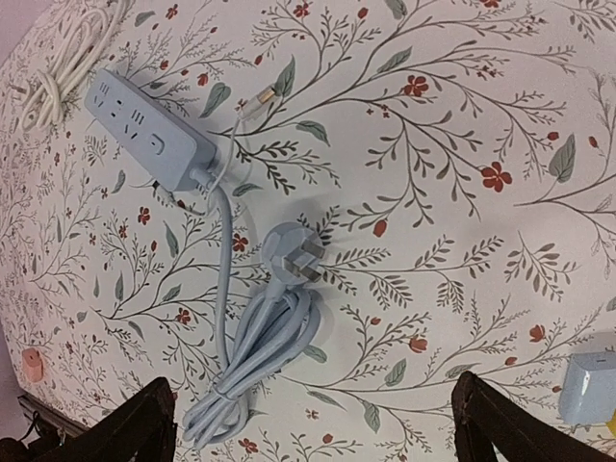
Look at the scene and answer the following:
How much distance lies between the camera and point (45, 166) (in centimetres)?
34.0

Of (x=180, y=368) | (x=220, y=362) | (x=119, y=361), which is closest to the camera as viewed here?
(x=220, y=362)

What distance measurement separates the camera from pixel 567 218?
160mm

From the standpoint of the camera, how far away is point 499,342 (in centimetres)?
17.8

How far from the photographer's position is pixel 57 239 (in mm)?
332

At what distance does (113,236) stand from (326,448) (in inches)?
10.86

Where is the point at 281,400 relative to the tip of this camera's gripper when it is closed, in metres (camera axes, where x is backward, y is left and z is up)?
(-0.139, 0.023, -0.082)

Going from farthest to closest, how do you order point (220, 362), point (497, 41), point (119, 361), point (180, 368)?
point (119, 361) > point (180, 368) > point (220, 362) > point (497, 41)

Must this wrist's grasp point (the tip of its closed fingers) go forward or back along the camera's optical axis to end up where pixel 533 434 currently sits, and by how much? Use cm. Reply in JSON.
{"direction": "back", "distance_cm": 4.1}

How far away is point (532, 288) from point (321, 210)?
0.147 meters

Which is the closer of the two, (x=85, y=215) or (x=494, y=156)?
(x=494, y=156)

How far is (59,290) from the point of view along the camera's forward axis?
33.9 centimetres

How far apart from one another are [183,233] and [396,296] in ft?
0.560

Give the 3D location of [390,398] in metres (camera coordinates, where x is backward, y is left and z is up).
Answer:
(-0.204, -0.056, -0.119)

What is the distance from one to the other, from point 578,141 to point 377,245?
151 millimetres

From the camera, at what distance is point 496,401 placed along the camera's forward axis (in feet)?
0.228

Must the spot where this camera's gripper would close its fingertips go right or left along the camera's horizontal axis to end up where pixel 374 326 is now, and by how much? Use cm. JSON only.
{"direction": "right", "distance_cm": 4.2}

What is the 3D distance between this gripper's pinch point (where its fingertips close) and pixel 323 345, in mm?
128

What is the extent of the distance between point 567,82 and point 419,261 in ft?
0.518

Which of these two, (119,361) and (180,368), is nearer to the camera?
(180,368)

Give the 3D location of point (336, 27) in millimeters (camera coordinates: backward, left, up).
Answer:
(-203, -19, 143)

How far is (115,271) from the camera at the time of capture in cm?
28.9

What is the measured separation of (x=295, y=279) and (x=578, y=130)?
0.679 ft

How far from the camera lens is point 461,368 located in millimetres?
187

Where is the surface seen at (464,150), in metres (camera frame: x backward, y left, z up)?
(-0.181, -0.094, 0.048)

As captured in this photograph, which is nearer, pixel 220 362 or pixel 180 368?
pixel 220 362

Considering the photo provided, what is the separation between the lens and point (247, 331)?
21.3 centimetres
